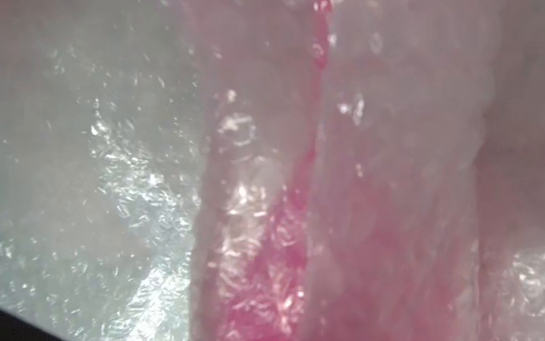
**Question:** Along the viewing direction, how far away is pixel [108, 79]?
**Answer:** Estimated at 255mm.

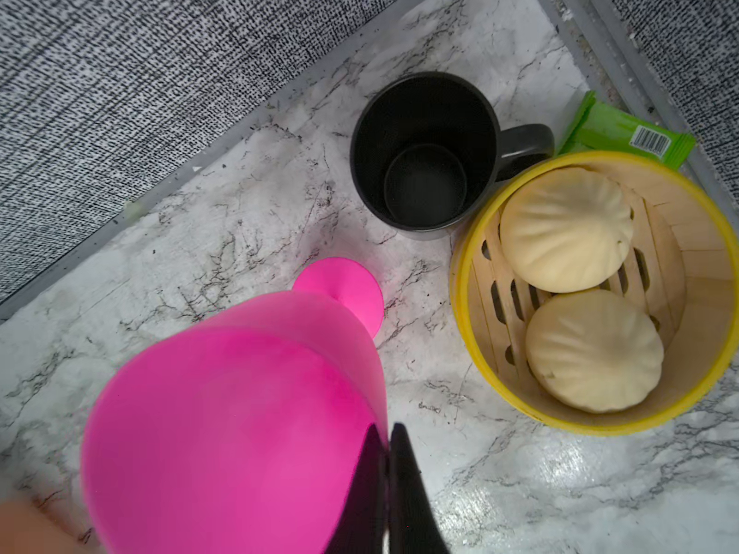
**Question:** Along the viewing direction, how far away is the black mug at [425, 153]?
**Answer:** Estimated at 254mm.

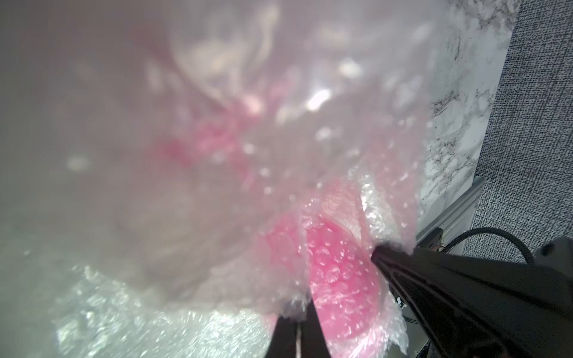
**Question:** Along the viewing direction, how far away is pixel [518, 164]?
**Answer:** Estimated at 417mm.

